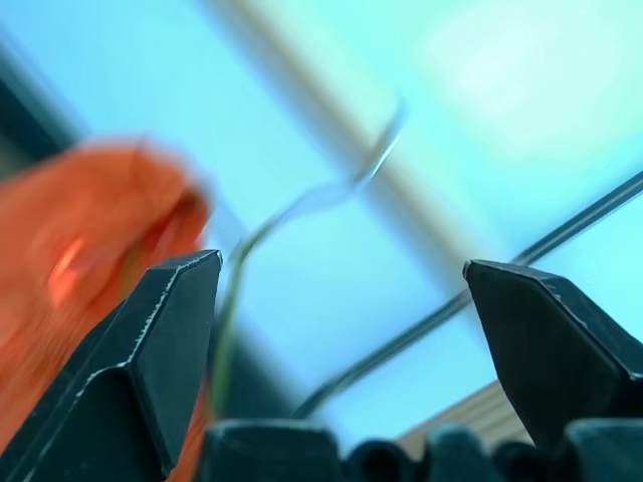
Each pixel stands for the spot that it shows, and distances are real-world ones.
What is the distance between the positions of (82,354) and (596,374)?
83 millimetres

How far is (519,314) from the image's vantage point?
0.084 metres

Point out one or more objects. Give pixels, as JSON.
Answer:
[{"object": "thin curved wire", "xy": [302, 206]}]

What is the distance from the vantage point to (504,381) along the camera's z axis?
0.297 ft

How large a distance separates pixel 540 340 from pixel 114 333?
7.8 centimetres

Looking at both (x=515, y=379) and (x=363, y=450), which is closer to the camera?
(x=363, y=450)

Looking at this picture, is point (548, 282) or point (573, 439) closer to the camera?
point (573, 439)

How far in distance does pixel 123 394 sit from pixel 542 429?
0.256ft

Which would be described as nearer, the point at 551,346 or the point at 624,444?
the point at 624,444

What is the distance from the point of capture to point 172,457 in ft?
0.226

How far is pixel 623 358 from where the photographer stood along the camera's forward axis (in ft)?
0.199

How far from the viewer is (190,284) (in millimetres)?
83

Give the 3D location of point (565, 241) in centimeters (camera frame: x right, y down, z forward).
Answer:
(42.0, 0.3, 66.2)

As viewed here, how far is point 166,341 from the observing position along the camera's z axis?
0.070 meters

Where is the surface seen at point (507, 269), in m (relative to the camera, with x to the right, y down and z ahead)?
(0.044, 0.007, 0.090)

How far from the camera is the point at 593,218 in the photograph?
0.642 metres

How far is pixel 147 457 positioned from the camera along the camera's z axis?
0.216 feet
